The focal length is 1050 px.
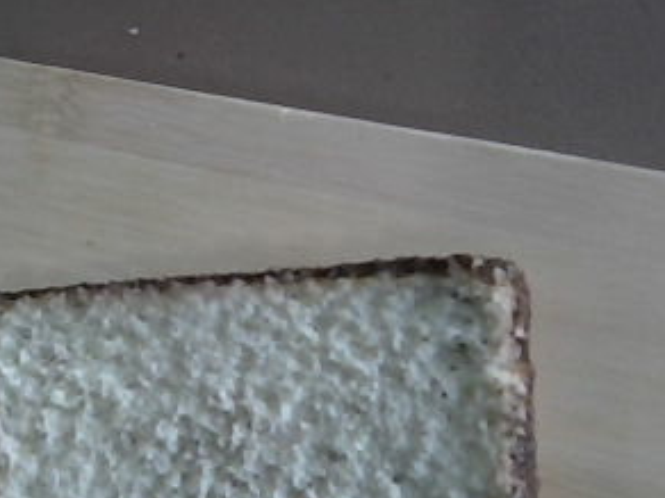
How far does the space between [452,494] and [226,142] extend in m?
0.084

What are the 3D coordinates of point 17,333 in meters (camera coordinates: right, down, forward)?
(-0.063, 0.017, 0.206)

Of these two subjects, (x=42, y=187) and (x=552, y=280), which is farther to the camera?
(x=42, y=187)

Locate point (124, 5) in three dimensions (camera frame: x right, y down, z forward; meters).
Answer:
(-0.048, -0.056, 0.241)

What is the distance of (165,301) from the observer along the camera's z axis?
0.663ft

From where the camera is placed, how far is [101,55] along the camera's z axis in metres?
0.241

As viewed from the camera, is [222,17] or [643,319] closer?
[643,319]

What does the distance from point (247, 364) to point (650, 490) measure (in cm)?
7.5

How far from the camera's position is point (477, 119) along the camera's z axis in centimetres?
22.1

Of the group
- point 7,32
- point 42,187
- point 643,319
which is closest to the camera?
point 643,319

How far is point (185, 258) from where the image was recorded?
0.215 metres

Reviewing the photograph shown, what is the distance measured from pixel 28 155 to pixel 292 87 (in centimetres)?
5.9

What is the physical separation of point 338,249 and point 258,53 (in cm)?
5.2

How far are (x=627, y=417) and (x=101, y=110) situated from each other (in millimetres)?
122

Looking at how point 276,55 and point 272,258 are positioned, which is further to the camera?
point 276,55

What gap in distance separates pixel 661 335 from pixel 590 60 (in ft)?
0.189

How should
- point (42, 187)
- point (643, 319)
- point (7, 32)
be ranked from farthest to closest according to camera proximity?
point (7, 32) → point (42, 187) → point (643, 319)

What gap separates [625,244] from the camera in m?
0.200

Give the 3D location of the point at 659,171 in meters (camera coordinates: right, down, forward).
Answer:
(0.059, -0.014, 0.202)

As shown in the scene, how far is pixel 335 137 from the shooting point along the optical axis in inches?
8.43

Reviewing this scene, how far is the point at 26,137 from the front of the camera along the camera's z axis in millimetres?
225

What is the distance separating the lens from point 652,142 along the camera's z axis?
0.699ft

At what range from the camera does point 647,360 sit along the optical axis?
19.6 cm
